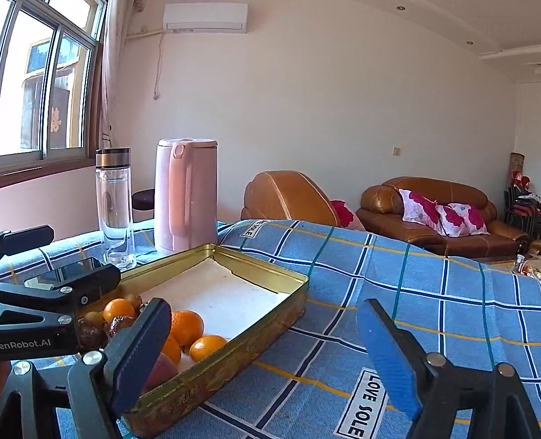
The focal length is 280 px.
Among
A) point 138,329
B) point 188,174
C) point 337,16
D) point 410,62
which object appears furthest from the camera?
point 410,62

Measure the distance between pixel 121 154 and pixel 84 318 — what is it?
271 mm

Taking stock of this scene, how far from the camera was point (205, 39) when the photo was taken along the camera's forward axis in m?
2.174

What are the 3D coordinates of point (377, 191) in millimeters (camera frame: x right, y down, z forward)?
(1078, -289, 2605)

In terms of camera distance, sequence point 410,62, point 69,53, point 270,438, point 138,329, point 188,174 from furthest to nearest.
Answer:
1. point 410,62
2. point 69,53
3. point 188,174
4. point 270,438
5. point 138,329

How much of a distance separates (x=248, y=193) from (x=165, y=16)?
1.907 meters

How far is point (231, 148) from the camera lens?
2.519m

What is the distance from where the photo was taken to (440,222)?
7.266 feet

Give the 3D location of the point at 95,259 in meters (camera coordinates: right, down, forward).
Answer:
(-0.321, 0.072, 0.428)

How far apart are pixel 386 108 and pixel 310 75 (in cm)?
90.7

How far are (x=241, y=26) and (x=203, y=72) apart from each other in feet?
1.893

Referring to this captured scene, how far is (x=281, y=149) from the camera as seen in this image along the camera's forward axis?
2.586 metres

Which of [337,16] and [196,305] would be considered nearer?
[196,305]

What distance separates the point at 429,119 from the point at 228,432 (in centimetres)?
346.4

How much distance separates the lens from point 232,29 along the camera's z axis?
212.8cm

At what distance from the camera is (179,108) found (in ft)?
7.660

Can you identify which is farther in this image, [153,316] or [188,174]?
[188,174]

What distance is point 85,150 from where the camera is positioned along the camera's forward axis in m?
1.850

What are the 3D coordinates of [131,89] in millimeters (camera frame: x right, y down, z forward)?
(-1333, -1267, 2189)

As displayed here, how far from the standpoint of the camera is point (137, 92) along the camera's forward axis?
220.8cm

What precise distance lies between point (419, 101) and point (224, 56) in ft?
7.234

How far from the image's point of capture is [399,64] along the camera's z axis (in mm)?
2510

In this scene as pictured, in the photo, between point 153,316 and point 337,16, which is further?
point 337,16
